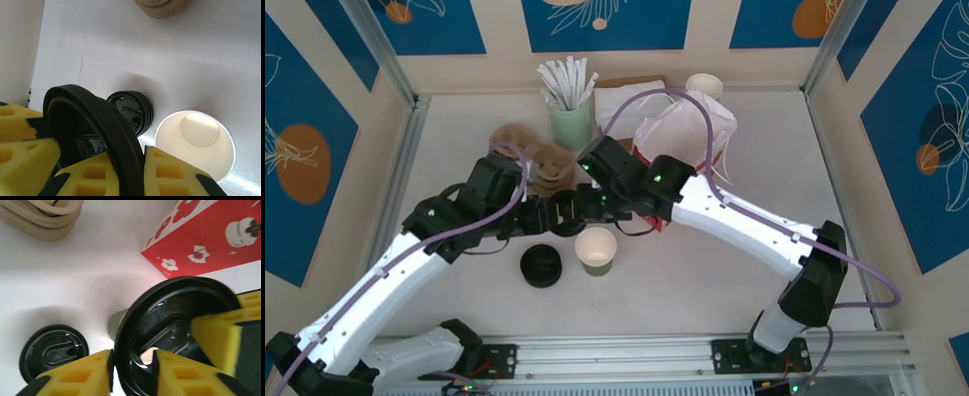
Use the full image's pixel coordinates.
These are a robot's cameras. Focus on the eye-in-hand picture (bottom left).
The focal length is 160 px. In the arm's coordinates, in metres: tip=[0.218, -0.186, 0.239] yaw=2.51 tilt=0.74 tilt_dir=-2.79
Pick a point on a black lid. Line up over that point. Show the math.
Black lid: pixel (175, 330)
Going straight down, the gripper lands at: (133, 357)
Gap right in the picture ≈ 0.038 m
Gap up in the picture ≈ 0.014 m
Picture right, in the arm's axes = (cos(yaw), sin(yaw)) = (cos(2.51), sin(2.51)) = (-0.807, 0.590)
Picture up, in the arm's axes = (-sin(yaw), cos(yaw)) = (-0.590, -0.807)
Move = gap right × picture right + gap up × picture up = 0.038 × (-0.807, 0.590) + 0.014 × (-0.590, -0.807) = (-0.039, 0.011) m
New position = tip + move = (0.218, -0.186) + (-0.039, 0.011) = (0.179, -0.175) m
Length of the move = √((-0.039)² + 0.011²) = 0.041 m
Already lined up (within 0.02 m)? 0.041 ≥ 0.02, so no
